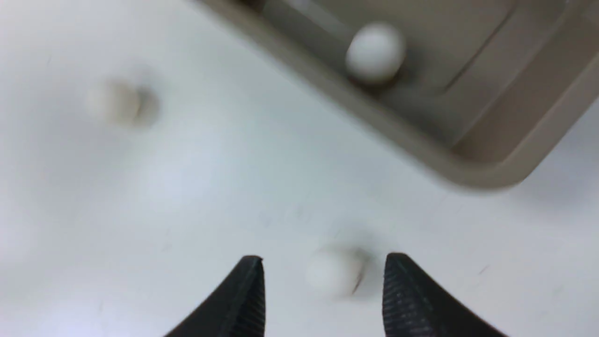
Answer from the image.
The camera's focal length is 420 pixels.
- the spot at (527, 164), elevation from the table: 89 millimeters
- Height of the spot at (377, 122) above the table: 89 millimeters
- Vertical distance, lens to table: 323 millimeters
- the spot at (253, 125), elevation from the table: 0 millimeters
